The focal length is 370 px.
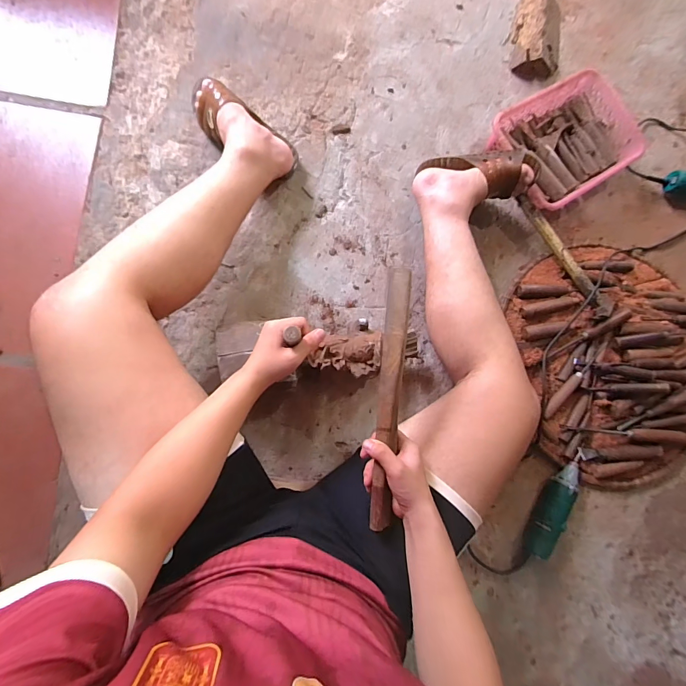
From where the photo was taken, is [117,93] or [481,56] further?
[481,56]

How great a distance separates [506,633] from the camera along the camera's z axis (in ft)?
2.22

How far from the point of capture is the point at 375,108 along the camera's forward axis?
799 millimetres

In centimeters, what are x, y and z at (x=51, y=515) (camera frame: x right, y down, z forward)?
(-48.3, 28.6, 62.2)

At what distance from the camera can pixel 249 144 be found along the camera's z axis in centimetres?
64.7

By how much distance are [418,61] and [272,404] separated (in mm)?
793

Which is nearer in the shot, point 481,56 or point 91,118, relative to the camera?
point 91,118

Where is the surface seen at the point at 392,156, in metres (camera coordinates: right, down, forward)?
(0.104, -0.393, 0.792)

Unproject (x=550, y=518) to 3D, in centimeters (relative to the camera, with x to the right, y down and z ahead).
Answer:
(37.9, 32.1, 68.6)

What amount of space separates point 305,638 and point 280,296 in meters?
0.53

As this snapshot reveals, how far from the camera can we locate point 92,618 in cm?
27.4

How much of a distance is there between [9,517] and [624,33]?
1.58 m

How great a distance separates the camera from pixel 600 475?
0.74m

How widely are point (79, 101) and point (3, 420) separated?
61.8 cm

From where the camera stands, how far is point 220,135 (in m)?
0.68

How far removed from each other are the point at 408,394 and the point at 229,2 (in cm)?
90.6

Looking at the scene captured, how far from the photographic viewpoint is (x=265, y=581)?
1.308 ft

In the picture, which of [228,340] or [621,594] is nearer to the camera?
[228,340]

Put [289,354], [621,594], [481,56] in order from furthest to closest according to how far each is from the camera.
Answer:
[481,56] → [621,594] → [289,354]

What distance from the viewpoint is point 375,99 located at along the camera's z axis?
80.1 cm

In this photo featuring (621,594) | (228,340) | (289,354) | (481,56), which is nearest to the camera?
(289,354)

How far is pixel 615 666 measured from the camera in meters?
0.68

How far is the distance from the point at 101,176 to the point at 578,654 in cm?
126.7
